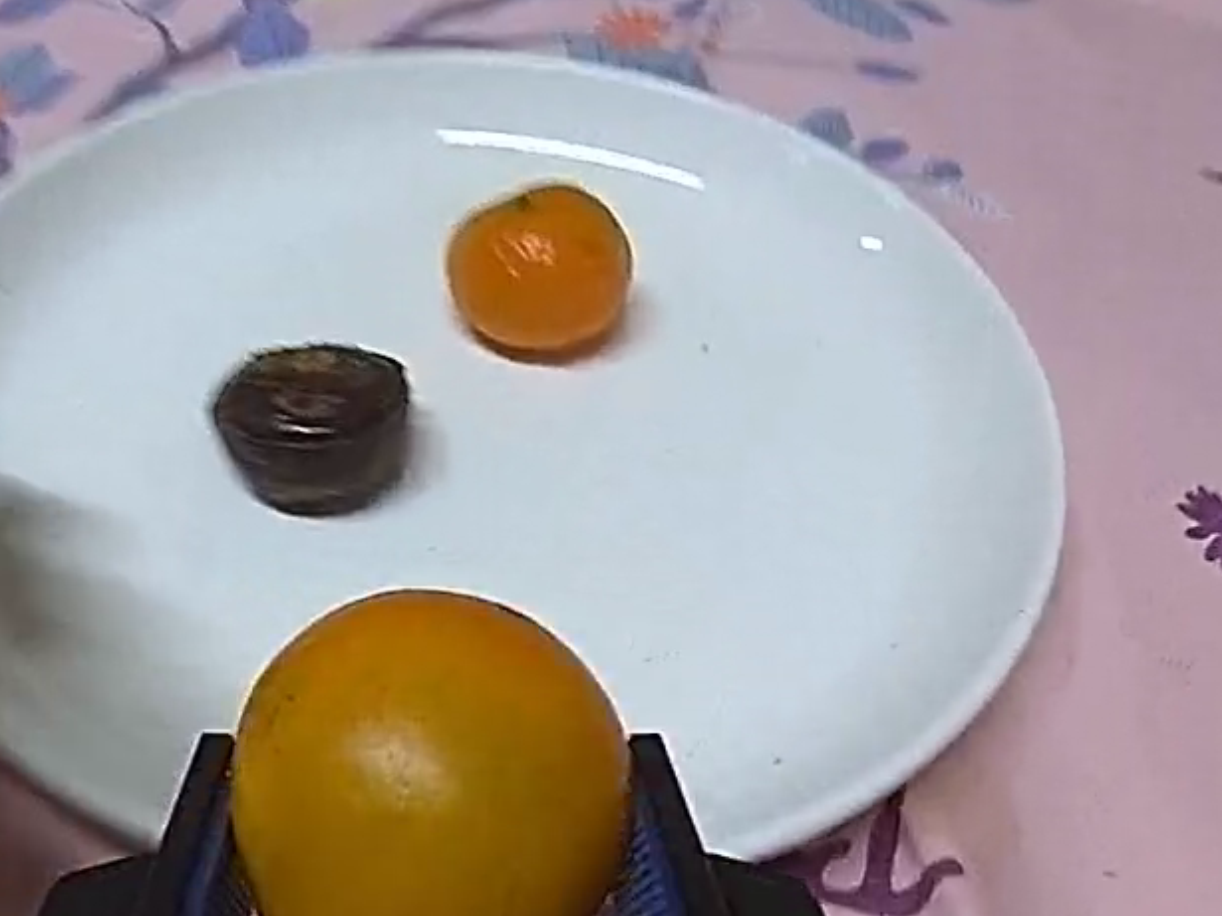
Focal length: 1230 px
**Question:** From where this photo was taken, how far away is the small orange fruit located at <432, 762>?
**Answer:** 0.098 m

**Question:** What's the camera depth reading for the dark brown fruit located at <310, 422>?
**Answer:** 0.243 m

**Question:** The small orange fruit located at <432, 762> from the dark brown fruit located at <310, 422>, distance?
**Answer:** 0.151 m

